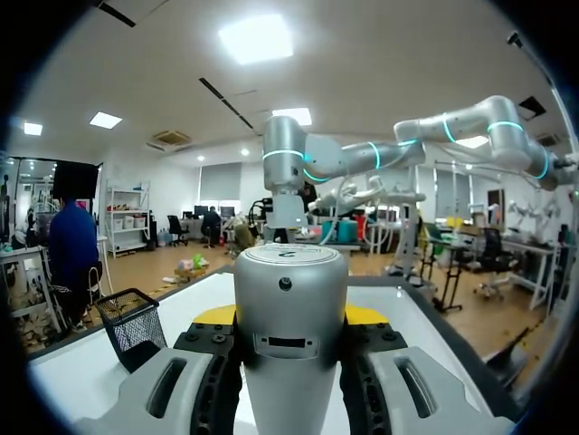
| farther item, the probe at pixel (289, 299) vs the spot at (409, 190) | the spot at (409, 190) |
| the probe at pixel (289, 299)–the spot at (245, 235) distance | 3.7 m |
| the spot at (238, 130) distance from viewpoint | 3.4 m |
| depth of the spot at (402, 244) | 1.9 m |
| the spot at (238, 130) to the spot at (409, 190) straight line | 3.3 m |
